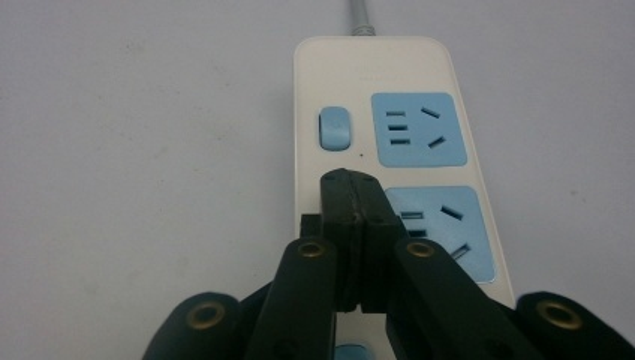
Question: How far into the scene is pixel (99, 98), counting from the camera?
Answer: around 16.3 centimetres

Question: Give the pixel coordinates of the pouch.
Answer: pouch not visible

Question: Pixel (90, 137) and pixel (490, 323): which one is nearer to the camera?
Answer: pixel (490, 323)

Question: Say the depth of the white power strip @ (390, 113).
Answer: around 13.0 centimetres

